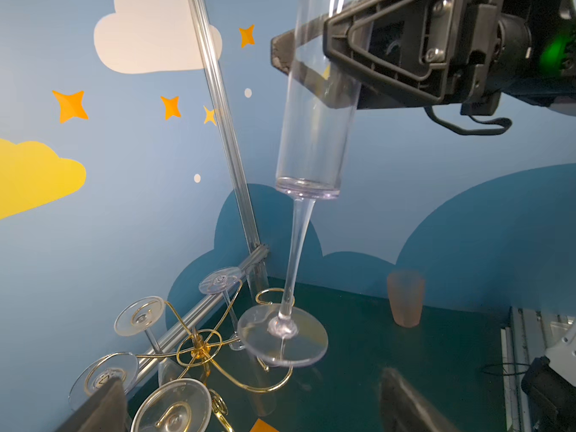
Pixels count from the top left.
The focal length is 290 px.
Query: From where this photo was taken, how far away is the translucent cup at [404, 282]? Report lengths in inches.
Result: 26.6 in
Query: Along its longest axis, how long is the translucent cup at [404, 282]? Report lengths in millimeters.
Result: 128 mm
